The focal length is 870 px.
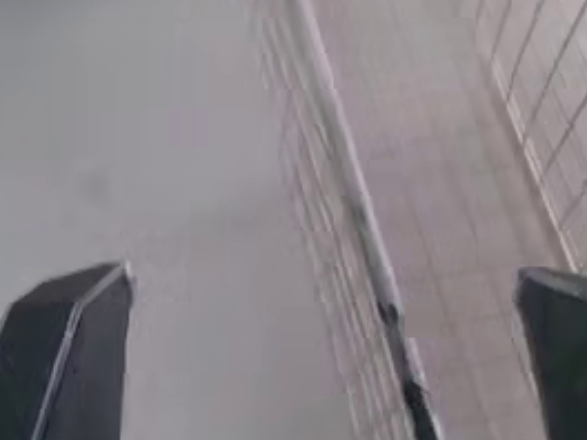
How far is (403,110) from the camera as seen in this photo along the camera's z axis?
0.242m

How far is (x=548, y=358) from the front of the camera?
0.095m

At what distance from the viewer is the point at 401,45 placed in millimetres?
252

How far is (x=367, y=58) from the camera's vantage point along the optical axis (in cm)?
24.9

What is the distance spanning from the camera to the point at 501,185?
23.1 centimetres

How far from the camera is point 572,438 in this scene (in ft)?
0.285
